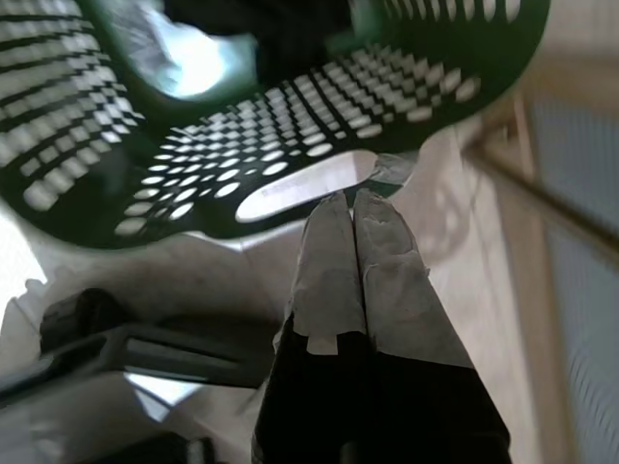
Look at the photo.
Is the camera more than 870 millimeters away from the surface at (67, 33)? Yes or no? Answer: No
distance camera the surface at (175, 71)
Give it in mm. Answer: 579 millimeters
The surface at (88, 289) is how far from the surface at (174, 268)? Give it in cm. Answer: 12.3 centimeters
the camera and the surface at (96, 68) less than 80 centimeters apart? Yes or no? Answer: Yes
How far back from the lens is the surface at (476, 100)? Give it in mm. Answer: 330 millimeters
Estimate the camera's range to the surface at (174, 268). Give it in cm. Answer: 65.1 centimeters
